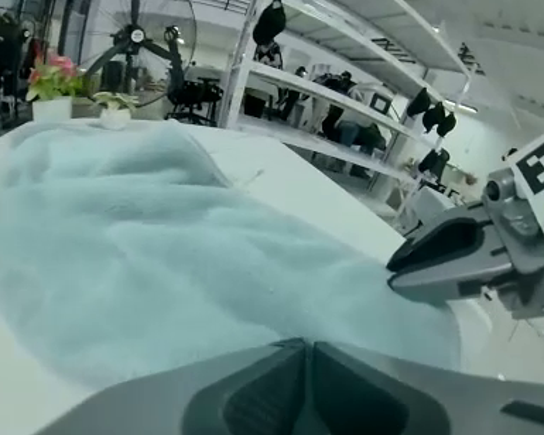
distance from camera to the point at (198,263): 5.6 inches.
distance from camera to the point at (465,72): 52.7 inches.
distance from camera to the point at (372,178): 102.8 inches.
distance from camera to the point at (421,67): 72.5 inches.
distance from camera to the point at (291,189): 12.9 inches.
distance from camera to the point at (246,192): 11.0 inches.
